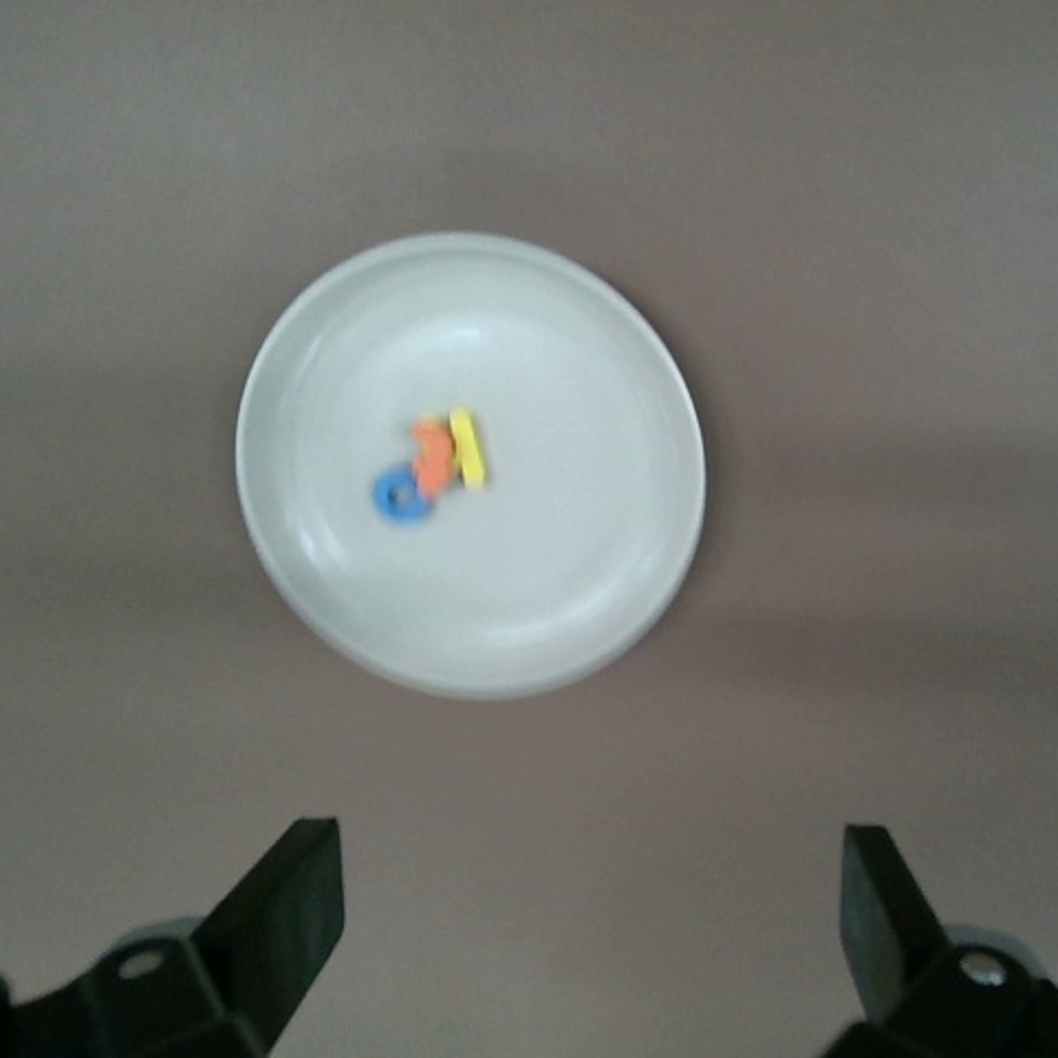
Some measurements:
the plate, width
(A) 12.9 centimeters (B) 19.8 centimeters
(B) 19.8 centimeters
